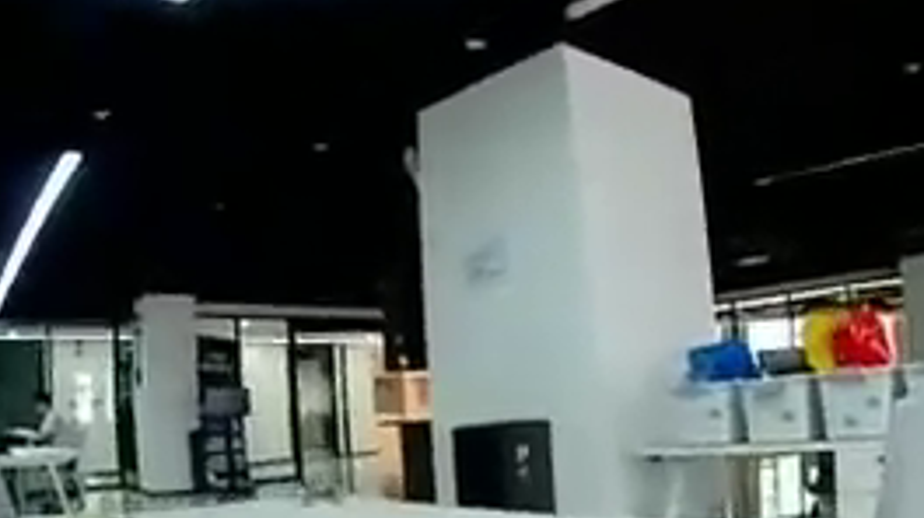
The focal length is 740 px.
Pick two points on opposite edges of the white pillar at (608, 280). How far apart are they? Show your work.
Actual size ≈ 140.2 cm
Edge pixels: (427, 290), (707, 275)
Apparent size = sqrt((707 - 427)^2 + (290 - 275)^2) = 280 px
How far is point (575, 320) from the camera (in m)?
3.06
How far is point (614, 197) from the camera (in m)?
3.26
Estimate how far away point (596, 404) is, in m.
2.96
